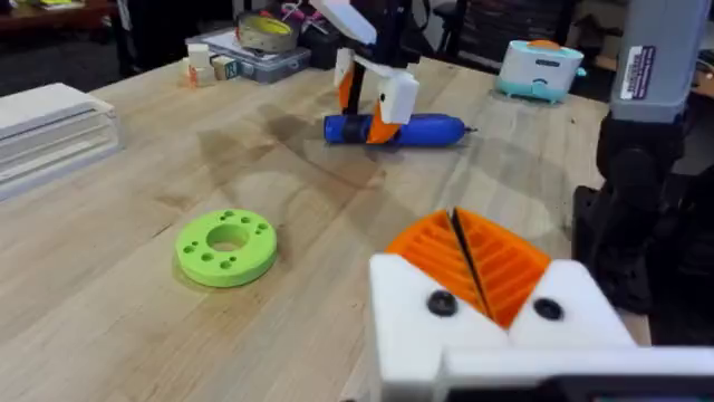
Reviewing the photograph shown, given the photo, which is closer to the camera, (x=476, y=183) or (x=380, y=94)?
(x=380, y=94)

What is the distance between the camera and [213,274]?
337 mm

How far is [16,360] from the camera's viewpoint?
11.11 inches

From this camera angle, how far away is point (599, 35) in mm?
1662

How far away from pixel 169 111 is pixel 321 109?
0.226 meters

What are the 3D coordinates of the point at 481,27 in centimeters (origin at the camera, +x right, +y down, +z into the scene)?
(52.2, -72.7, 166.4)

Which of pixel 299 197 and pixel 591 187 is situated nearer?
pixel 299 197

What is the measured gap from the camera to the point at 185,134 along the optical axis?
54.4 centimetres

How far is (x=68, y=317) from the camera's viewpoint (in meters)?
0.312

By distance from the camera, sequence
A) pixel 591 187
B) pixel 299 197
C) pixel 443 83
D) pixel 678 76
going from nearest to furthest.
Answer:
pixel 678 76
pixel 299 197
pixel 591 187
pixel 443 83

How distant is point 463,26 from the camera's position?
5.587 feet

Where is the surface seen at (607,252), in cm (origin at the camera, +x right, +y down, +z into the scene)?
(25.6, 4.8, 40.9)

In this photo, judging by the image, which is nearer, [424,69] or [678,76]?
[678,76]

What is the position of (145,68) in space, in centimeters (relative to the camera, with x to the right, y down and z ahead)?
(-130.1, -85.1, 253.6)

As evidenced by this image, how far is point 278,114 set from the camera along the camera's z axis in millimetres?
621

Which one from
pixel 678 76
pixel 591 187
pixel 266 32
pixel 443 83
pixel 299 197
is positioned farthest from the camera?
pixel 443 83

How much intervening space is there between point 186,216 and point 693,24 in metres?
0.479

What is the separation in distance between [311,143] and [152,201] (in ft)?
0.719

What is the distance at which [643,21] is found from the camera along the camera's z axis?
0.341m

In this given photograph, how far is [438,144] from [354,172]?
0.147 meters

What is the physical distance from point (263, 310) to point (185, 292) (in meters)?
0.069

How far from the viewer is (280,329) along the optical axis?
0.324m

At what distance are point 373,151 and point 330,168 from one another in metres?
0.077
